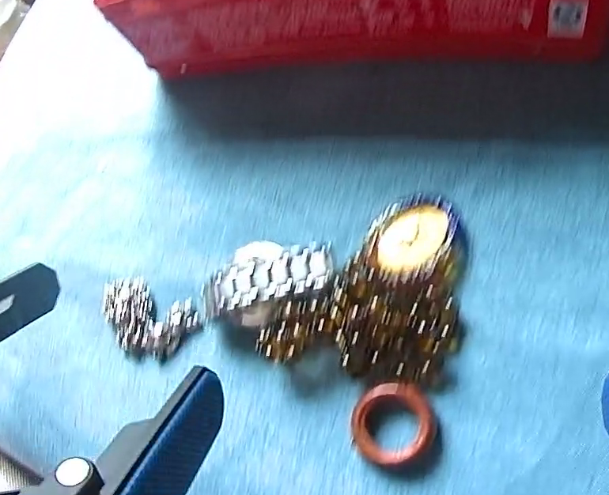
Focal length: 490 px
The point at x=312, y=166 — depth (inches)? I'd estimate 8.1in.
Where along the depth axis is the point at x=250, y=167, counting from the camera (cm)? It's about 21.7cm away.
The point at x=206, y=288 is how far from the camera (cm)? About 19.0cm from the camera.
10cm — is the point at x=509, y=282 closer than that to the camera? no
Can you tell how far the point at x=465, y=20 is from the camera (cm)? It's about 17.0cm away.
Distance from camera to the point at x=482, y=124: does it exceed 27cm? no
